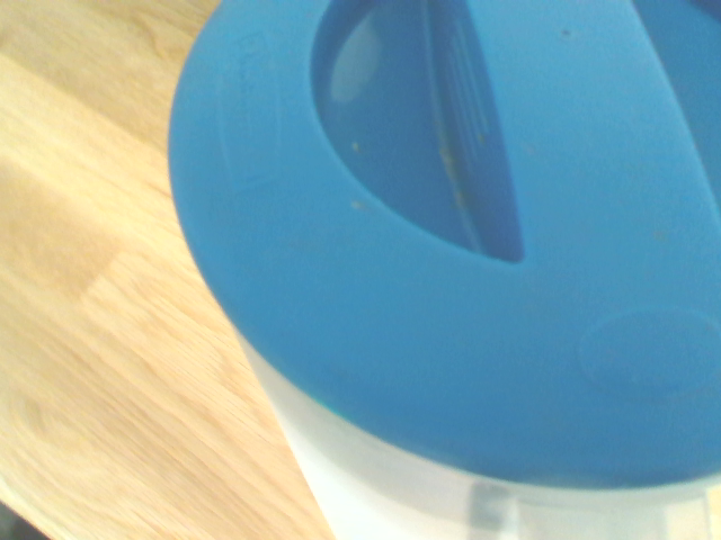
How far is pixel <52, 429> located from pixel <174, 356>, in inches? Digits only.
3
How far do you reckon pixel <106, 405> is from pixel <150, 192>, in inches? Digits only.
5
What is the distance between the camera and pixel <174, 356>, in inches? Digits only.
15
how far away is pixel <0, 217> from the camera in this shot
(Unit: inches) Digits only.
16
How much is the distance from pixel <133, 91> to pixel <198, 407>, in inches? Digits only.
8
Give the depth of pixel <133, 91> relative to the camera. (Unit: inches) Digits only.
16
